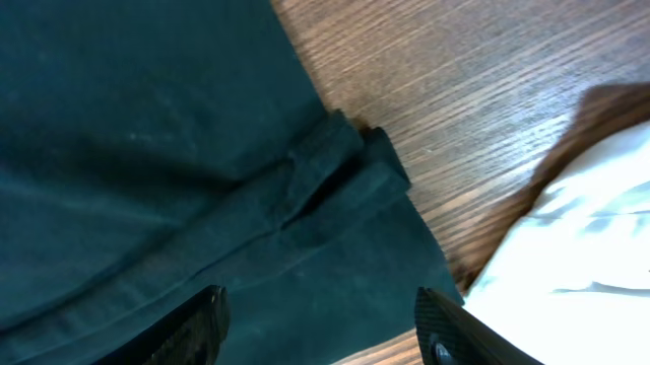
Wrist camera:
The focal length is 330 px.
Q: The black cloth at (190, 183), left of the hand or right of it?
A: Left
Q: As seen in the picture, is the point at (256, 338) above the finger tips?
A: No
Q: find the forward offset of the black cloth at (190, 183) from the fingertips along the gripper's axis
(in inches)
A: 2.3 in
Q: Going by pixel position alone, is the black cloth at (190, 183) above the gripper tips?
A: Yes
